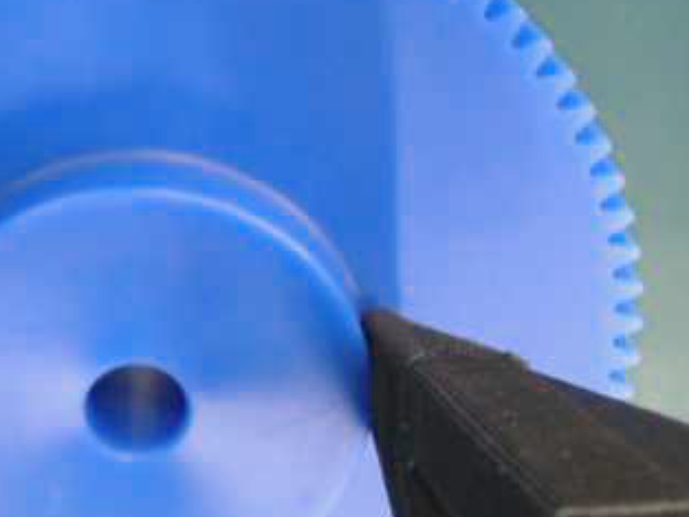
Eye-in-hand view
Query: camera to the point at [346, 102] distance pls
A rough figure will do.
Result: 16 cm
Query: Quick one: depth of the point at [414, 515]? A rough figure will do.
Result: 15 cm
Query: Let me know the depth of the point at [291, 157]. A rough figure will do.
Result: 17 cm
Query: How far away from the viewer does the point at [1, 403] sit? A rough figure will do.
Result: 16 cm
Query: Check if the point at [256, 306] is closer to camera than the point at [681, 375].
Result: Yes
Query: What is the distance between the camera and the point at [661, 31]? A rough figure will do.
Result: 31 cm
